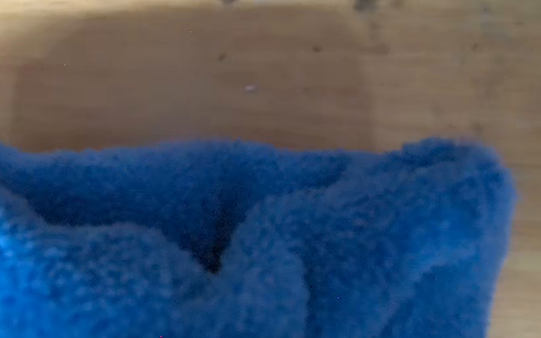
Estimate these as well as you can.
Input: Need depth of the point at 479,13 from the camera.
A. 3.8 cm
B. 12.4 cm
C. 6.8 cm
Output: B. 12.4 cm
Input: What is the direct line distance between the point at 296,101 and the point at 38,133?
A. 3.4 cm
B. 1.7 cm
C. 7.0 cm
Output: C. 7.0 cm
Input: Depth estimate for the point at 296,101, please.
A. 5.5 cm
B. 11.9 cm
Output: B. 11.9 cm
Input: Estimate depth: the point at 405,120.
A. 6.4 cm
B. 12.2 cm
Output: B. 12.2 cm
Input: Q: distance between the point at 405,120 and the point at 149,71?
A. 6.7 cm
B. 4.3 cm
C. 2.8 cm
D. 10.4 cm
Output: A. 6.7 cm
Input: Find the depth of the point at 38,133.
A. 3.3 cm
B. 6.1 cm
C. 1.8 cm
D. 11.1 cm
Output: D. 11.1 cm
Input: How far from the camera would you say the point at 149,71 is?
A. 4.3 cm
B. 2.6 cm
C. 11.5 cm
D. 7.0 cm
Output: C. 11.5 cm
